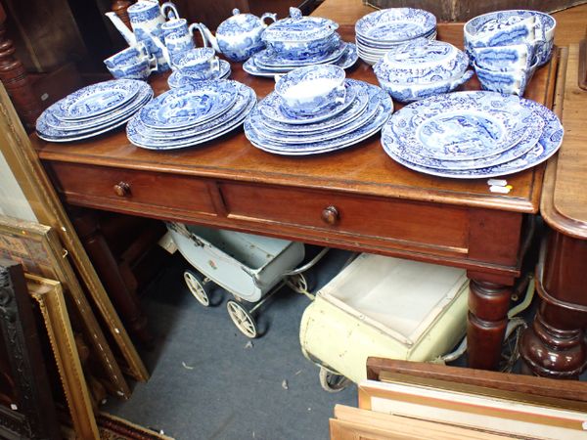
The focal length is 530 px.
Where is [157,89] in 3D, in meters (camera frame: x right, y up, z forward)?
(-0.32, 0.31, 1.26)

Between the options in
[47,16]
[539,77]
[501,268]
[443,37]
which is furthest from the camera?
[47,16]

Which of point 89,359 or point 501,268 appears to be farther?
point 89,359

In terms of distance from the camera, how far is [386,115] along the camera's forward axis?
3.04ft

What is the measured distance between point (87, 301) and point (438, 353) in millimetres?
836

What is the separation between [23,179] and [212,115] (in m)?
0.45

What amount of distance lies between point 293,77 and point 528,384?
663 mm

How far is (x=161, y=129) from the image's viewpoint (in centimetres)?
99

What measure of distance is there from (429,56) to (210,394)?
1.00 metres

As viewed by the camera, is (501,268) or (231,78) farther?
(231,78)

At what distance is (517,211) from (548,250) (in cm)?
10

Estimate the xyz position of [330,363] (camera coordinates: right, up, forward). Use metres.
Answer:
(0.08, -0.33, 1.21)

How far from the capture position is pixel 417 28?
1.12 meters

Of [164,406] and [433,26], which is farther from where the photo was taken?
[164,406]

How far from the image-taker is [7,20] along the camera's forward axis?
1.38m

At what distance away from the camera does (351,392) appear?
4.43 ft

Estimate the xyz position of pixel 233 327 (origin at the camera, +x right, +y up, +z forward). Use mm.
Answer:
(-181, -323, 1601)

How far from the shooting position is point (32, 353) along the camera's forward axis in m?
1.18

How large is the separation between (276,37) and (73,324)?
0.85 meters

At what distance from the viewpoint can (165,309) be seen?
5.60 ft

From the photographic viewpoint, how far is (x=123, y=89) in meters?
1.19

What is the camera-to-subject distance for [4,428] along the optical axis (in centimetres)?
132

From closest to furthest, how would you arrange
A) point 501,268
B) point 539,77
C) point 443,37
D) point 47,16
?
point 501,268 → point 539,77 → point 443,37 → point 47,16
